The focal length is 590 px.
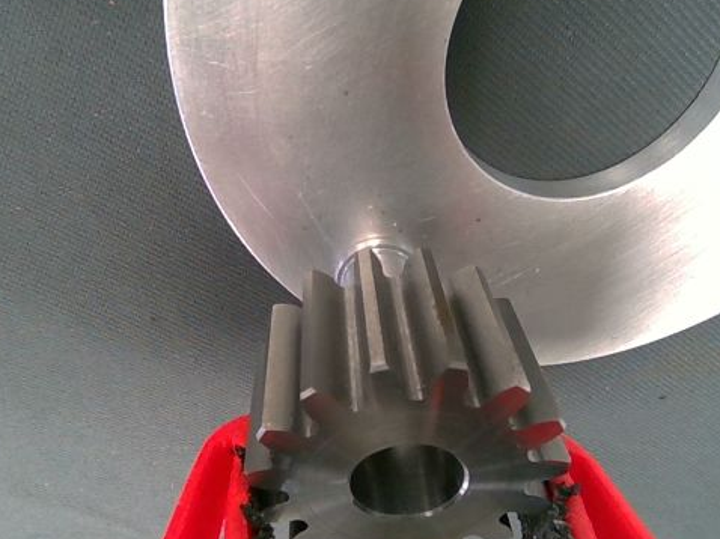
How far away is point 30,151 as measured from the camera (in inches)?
4.02

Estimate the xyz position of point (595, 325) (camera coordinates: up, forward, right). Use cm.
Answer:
(-1.2, 12.9, 5.1)

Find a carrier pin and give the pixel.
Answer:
(392,262)

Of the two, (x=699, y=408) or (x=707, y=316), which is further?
(x=699, y=408)

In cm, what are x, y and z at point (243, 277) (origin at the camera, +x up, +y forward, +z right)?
(-0.2, 12.1, -2.4)

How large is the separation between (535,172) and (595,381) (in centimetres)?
6.3

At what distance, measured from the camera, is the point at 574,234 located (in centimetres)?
11.5

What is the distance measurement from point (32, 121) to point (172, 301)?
0.04 metres

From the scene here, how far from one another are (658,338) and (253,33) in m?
0.11

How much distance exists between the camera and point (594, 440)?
16.0 cm

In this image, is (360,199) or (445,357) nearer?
(445,357)

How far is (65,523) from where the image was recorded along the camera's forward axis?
16.4 cm

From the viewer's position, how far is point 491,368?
69 mm

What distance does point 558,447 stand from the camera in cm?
7.5

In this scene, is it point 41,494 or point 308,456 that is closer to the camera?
point 308,456

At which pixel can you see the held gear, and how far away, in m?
(402, 434), 0.070 m

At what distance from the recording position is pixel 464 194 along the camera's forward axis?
0.355ft

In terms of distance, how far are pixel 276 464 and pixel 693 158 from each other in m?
0.09

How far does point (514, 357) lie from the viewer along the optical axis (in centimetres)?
7.0
